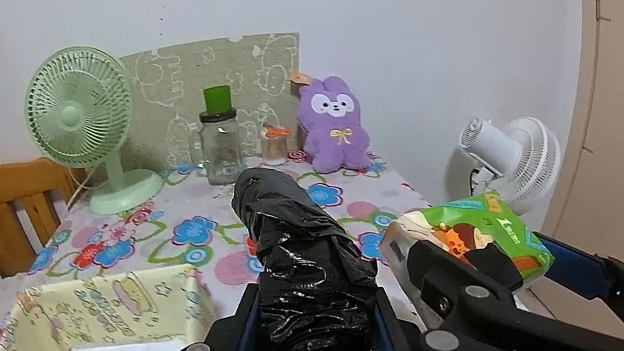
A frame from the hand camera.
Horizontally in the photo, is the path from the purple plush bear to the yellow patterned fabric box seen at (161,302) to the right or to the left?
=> Left.
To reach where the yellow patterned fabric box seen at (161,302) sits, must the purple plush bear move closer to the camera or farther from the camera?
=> Closer.
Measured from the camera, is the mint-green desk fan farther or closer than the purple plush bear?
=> Closer.
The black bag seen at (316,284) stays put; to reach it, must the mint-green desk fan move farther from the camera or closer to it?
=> Closer.
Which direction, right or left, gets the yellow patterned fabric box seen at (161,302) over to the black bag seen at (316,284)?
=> Right.
